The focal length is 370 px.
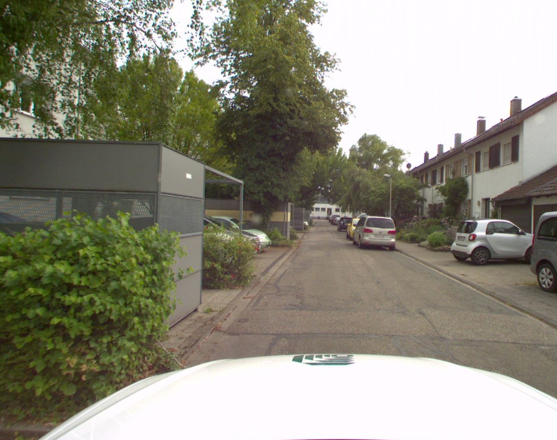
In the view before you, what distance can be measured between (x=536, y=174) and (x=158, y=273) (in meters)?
17.8

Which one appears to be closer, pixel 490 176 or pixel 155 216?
pixel 155 216

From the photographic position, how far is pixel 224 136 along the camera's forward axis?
19.6 meters

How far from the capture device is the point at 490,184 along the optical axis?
1924 centimetres

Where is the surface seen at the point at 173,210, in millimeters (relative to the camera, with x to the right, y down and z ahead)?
(-1288, -113, 4855)

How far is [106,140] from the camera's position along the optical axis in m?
4.20

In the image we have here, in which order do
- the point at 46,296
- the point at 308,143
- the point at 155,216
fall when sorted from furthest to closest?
1. the point at 308,143
2. the point at 155,216
3. the point at 46,296

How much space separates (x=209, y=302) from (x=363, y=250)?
462 inches

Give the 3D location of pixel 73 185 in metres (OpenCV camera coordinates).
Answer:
(-2.33, -0.40, 4.58)

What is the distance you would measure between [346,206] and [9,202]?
117 feet

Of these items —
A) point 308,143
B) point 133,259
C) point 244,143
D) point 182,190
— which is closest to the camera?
point 133,259

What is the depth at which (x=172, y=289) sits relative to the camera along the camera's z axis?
372cm

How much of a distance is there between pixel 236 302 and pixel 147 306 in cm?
357

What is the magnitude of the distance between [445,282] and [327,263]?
395cm

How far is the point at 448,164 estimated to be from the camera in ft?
86.1

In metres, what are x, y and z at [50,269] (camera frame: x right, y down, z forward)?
(-1.62, 0.35, 2.90)

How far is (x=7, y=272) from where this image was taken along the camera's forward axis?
2980 mm

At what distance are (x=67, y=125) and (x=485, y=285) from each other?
915cm

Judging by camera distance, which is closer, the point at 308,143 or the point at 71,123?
the point at 71,123

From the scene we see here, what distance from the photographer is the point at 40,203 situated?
467cm

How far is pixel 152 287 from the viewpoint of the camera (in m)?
3.46

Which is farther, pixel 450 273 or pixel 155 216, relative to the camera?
pixel 450 273

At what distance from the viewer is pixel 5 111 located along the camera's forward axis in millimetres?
4376
